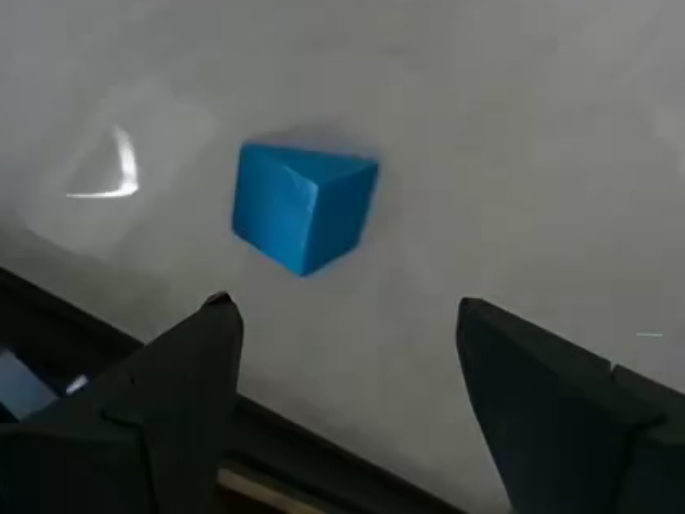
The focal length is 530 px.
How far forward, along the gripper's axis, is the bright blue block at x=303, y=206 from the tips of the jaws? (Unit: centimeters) About 4.9 cm.
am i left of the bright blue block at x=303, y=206 no
